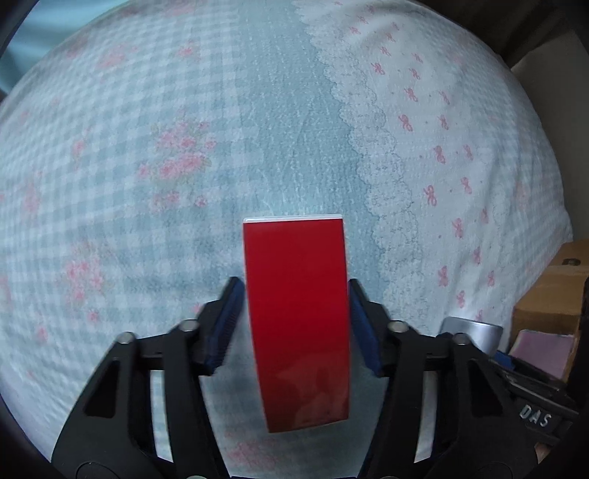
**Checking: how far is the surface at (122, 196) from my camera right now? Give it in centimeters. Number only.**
11.0

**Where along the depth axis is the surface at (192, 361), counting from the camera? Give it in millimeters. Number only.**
62

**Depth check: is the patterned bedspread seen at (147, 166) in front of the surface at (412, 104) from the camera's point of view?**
yes

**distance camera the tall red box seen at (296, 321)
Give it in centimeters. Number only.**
8.4

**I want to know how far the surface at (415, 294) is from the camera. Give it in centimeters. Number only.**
13.2

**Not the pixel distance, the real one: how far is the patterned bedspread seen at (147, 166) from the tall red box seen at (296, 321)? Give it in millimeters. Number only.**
121

